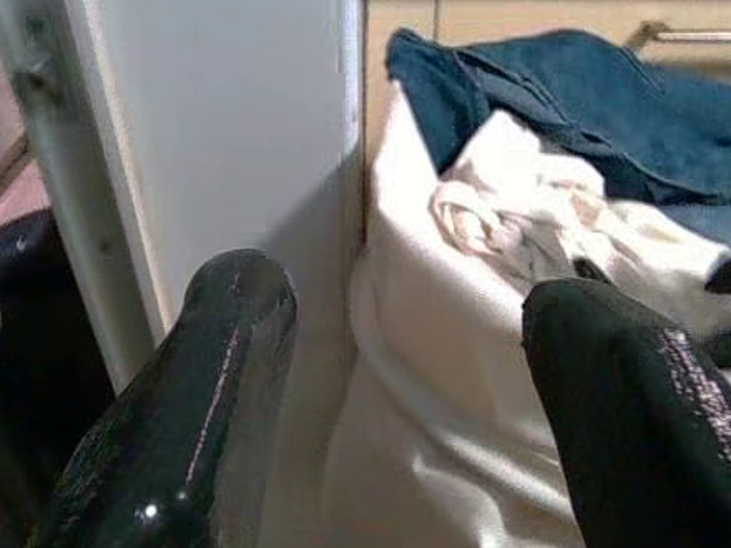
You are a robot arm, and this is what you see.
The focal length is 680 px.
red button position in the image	No red button in this image
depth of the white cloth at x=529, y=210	14.2 inches
